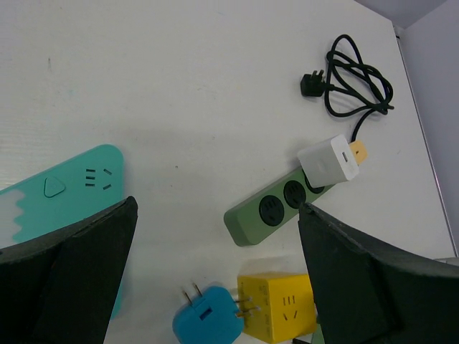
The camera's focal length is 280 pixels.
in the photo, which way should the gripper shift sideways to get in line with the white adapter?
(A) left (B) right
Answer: B
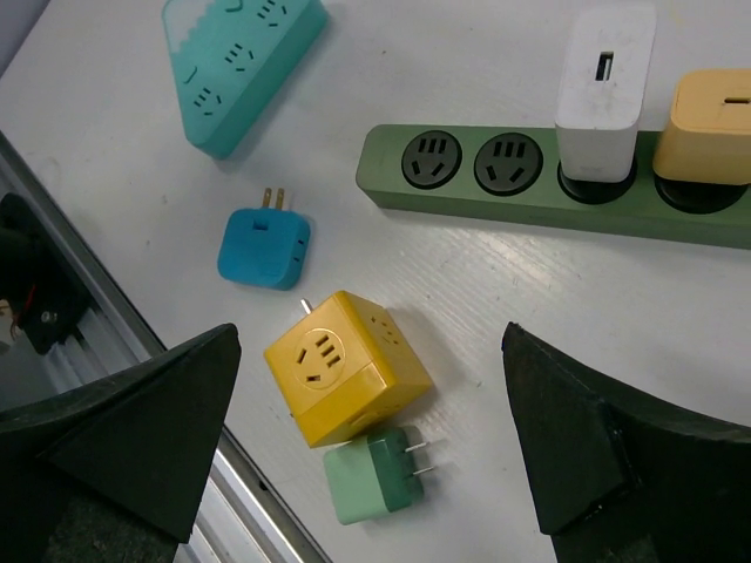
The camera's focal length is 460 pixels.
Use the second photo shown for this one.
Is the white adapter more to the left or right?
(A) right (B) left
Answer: A
